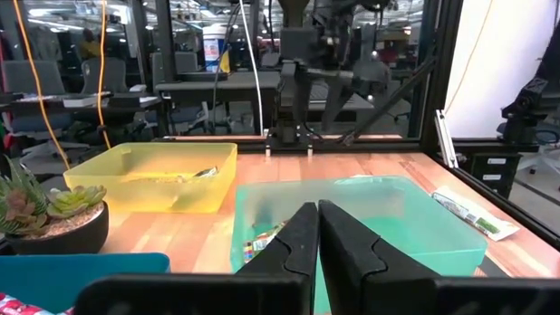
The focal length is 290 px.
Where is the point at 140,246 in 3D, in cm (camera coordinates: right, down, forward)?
(-19.2, 12.2, 39.9)

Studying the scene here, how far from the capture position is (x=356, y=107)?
1.077m

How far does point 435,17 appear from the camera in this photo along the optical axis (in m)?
0.700

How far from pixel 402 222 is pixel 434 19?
0.539m

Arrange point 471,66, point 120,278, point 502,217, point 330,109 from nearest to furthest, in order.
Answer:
point 120,278
point 330,109
point 502,217
point 471,66

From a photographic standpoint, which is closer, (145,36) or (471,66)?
(471,66)

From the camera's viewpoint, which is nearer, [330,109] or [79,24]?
[330,109]

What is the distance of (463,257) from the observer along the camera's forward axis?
0.274 meters

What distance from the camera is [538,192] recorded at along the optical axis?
2.461 m

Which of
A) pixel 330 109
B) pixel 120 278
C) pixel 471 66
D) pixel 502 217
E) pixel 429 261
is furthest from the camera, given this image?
pixel 471 66

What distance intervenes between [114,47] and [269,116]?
3082 mm

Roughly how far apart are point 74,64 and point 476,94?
4.004 meters

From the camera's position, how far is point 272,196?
0.436 m

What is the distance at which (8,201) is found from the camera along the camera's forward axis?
314 mm

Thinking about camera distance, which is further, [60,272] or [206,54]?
[206,54]

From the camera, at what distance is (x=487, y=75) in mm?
760

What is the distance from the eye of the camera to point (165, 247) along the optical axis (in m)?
0.396

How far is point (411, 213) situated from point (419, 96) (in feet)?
1.538

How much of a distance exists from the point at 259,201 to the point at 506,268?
1.073ft

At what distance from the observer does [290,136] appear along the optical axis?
29.92 inches

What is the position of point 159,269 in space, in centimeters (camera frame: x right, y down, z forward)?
(-11.2, 10.4, 27.1)

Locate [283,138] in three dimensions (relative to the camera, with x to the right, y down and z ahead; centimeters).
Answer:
(0.8, -5.0, 76.5)

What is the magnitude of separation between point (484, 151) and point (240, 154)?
2.103 feet
